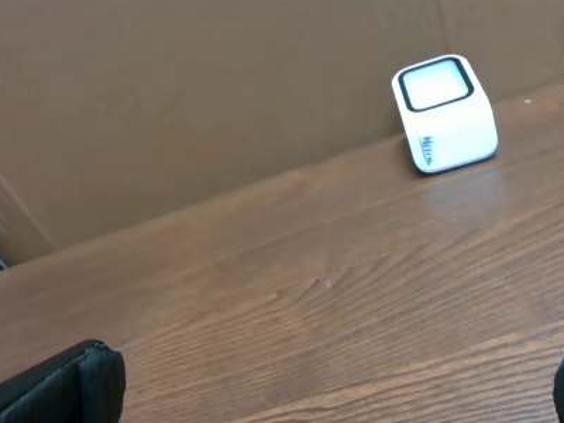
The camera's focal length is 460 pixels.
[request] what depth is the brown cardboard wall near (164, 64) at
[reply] 59.3 centimeters
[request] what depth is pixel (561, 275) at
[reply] 29.8 centimeters
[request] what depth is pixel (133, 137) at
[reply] 65.1 centimeters
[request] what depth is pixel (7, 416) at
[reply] 7.2 centimeters
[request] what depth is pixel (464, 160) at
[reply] 45.8 centimeters
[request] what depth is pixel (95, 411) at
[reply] 9.5 centimeters
